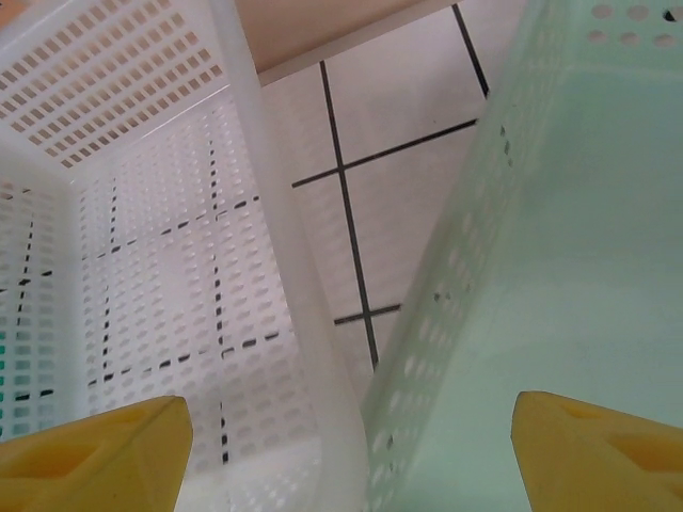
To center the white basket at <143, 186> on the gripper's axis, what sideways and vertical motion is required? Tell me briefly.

The gripper should go 162 mm left and 25 mm down.

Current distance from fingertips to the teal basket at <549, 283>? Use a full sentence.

The straight-line distance between the gripper tips and the teal basket at <549, 283> is 156 mm.

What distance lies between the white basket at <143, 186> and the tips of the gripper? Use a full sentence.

The white basket at <143, 186> sits 308 mm from the gripper's fingertips.

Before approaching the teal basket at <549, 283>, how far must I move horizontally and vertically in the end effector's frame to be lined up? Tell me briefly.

It's 101 mm right and 31 mm down.

